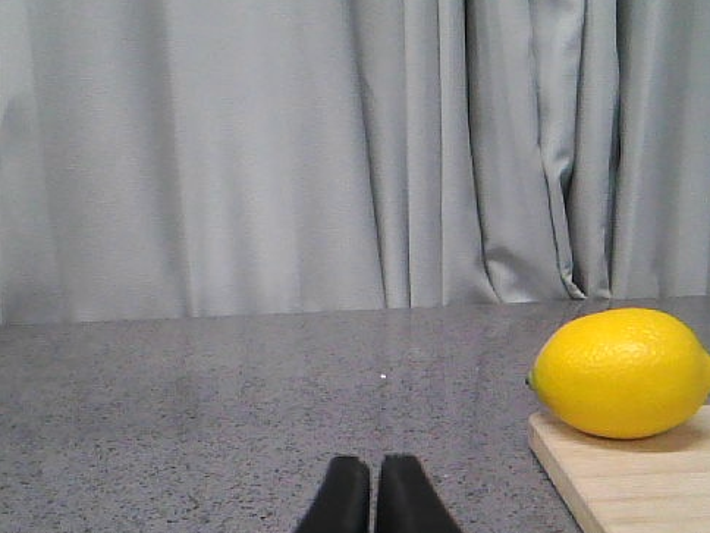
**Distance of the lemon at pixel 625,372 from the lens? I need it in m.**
0.350 metres.

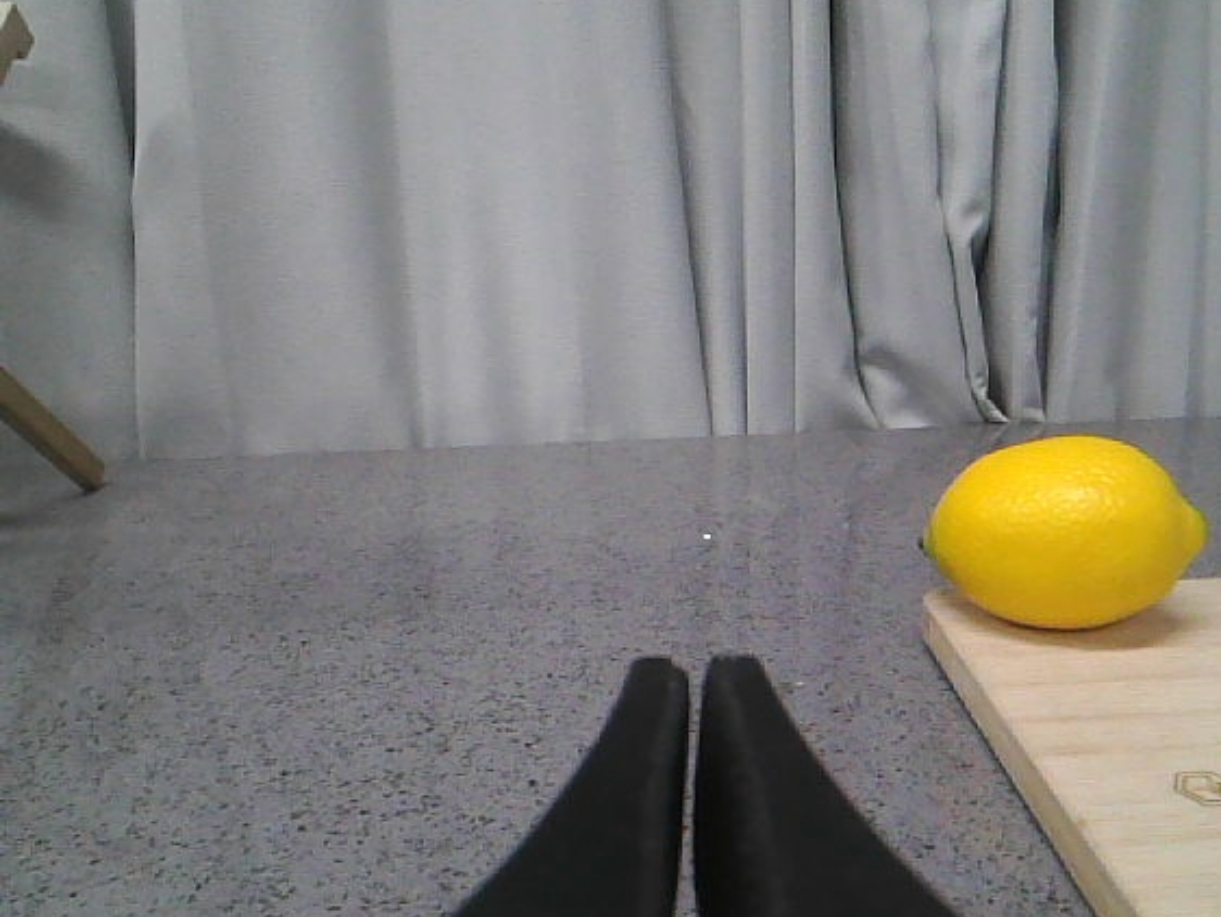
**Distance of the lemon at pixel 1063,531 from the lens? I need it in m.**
0.351 metres.

